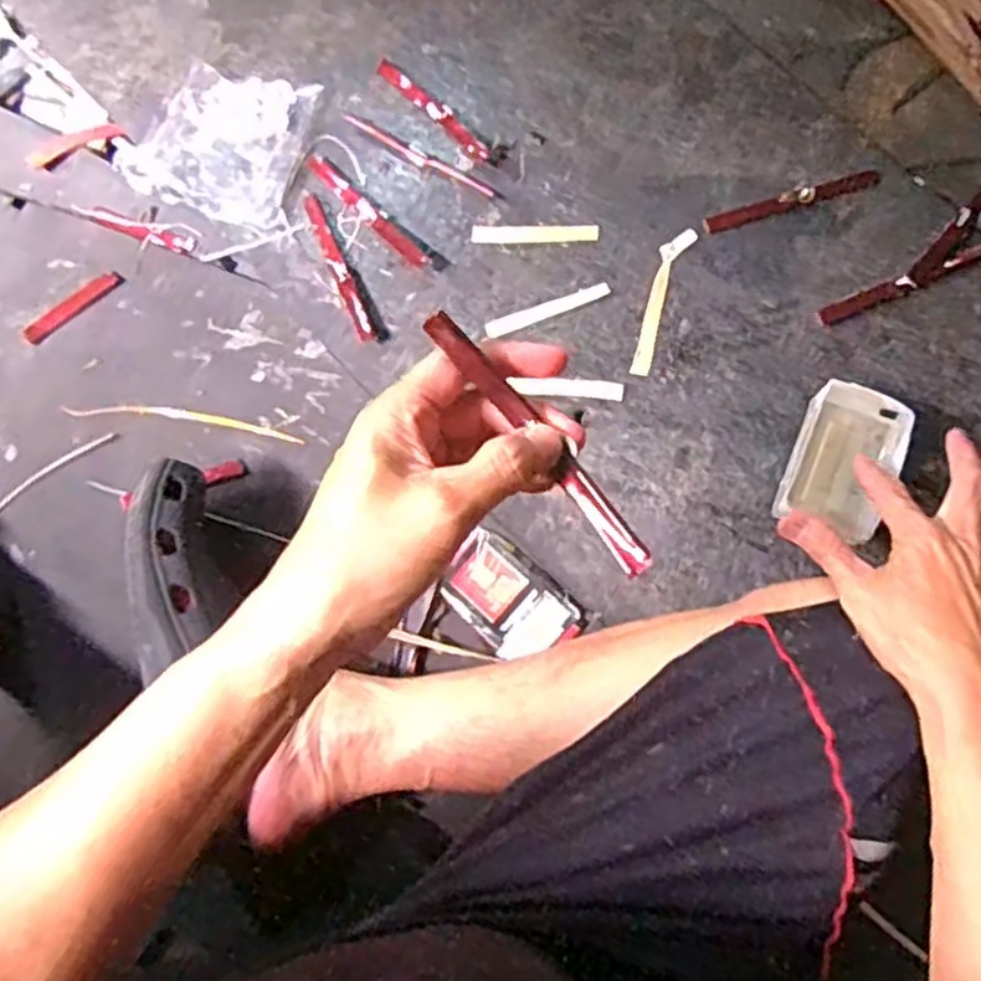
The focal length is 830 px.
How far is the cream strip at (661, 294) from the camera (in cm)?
64.7
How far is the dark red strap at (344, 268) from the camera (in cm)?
65.7
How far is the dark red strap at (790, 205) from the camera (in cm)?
65.5
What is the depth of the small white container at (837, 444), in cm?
57.4
